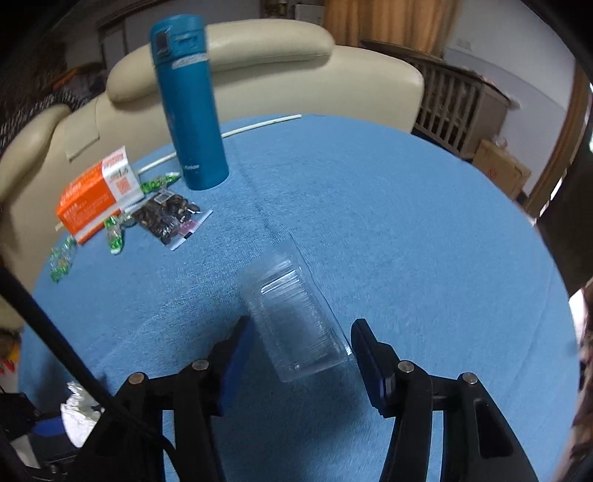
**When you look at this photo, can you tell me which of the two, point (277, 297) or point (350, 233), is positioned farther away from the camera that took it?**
point (350, 233)

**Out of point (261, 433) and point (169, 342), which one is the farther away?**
point (169, 342)

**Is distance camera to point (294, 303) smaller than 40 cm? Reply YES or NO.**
YES

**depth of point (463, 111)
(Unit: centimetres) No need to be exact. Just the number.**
106

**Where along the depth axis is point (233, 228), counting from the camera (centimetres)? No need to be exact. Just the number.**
22

